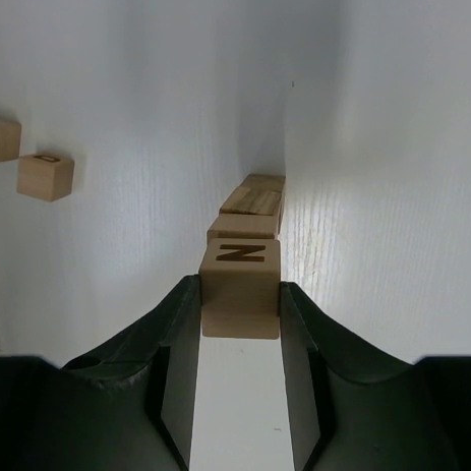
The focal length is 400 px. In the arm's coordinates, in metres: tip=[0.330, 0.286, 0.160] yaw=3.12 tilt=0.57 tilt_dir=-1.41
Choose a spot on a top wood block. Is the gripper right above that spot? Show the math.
Top wood block: pixel (239, 288)
Where the gripper would land: (239, 289)
Gap right in the picture ~ 0.000 m
Gap up in the picture ~ 0.003 m
Picture right, in the arm's axes = (cos(yaw), sin(yaw)) = (cos(3.12), sin(3.12)) = (-1.000, 0.022)
Picture up, in the arm's axes = (-sin(yaw), cos(yaw)) = (-0.022, -1.000)
Move = gap right * picture right + gap up * picture up = 0.000 * (-1.000, 0.022) + 0.003 * (-0.022, -1.000) = (0.000, -0.003) m
Target = tip + move = (0.330, 0.286) + (0.000, -0.003) = (0.330, 0.283) m
Length of the move = sqrt(0.000**2 + (-0.003)**2) = 0.003 m
Lined up (within 0.02 m)? 0.003 < 0.02, so yes
